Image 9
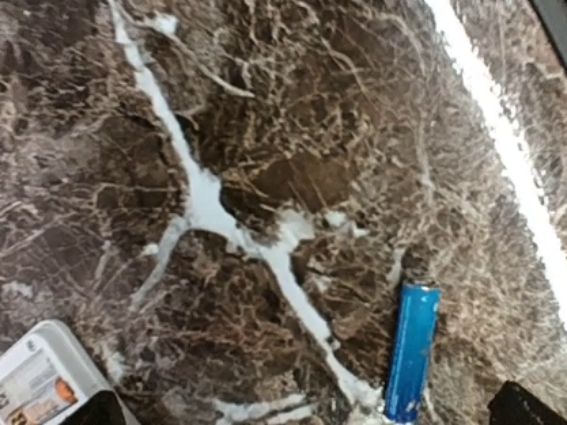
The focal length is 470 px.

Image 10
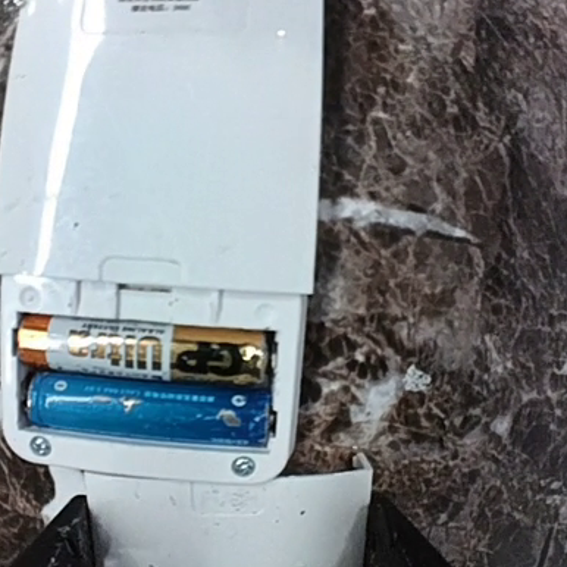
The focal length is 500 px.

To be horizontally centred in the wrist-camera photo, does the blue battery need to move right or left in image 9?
left
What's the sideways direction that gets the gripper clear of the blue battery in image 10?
right
